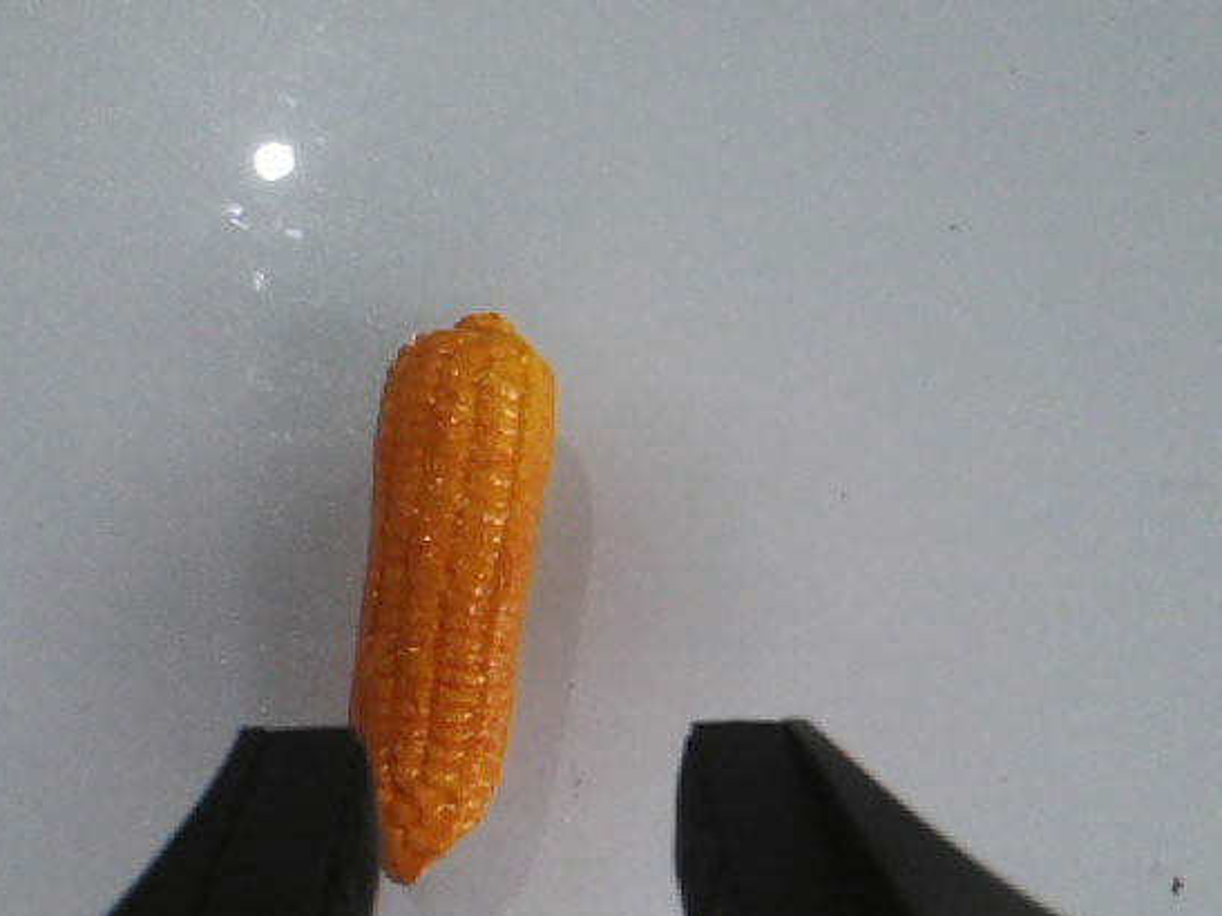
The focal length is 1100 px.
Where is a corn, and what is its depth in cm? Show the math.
Location: (470, 396)
Edge pixels: (416, 876), (478, 317)
Size in pixels = √((478 - 416)² + (876 - 317)²) = 562 px
Physical size ≈ 13.6 cm
Distance from the camera = focal length × physical size / size in pixels = 1100 × 13.6 / 562 = 26.6 cm
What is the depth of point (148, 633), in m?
0.299
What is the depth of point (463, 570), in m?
0.255
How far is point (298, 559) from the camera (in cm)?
30.1
